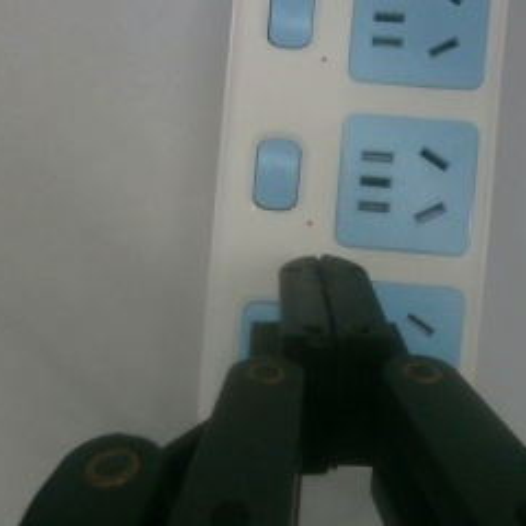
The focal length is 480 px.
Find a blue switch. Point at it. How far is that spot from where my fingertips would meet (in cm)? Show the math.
Where the fingertips would meet: pixel (313, 290), depth ≈ 11.2 cm
Blue switch: pixel (294, 27), depth ≈ 12.3 cm
Ahead = object depth - fingertip depth = 12.3 - 11.2 = 1.1 cm
Right of the fingertips ≈ -0.4 cm
Down from the fingertips ≈ -6.7 cm
Total distance = sqrt(ahead^2 + right^2 + down^2) = sqrt(1.1^2 + (-0.4)^2 + (-6.7)^2) = 6.8 cm
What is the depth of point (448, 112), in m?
0.120
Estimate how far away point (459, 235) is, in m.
0.120
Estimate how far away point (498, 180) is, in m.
0.149
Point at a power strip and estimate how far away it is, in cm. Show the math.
Position in the image: (358, 154)
Edge pixels: (217, 197), (488, 219)
Apparent size = sqrt((488 - 217)^2 + (219 - 197)^2) = 272 px
Physical size ≈ 6.9 cm
Depth = focal length * physical size / apparent size = 480 * 6.9 / 272 = 12.2 cm
